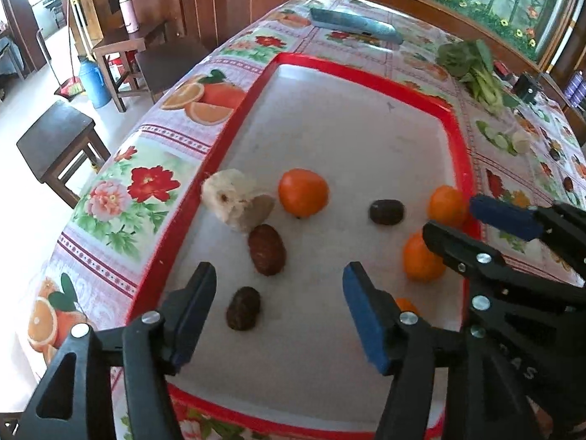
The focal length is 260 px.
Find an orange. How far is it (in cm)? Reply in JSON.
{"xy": [303, 192], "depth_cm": 15.8}
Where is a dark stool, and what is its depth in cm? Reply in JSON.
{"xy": [61, 142], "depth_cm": 56.3}
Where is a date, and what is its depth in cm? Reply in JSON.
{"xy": [243, 308], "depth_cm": 13.0}
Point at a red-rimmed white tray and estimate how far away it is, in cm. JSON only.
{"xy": [215, 163], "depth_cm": 17.6}
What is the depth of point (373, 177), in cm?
20.1
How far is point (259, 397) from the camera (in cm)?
11.7
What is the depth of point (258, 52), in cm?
28.2
